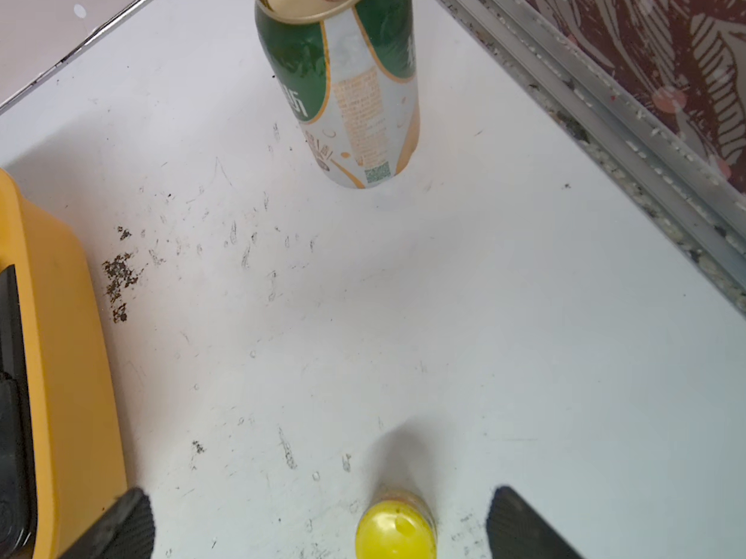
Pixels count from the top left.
fingertip move to the yellow cap ... 3.0 centimetres right, 7.5 centimetres down, 4.2 centimetres forward
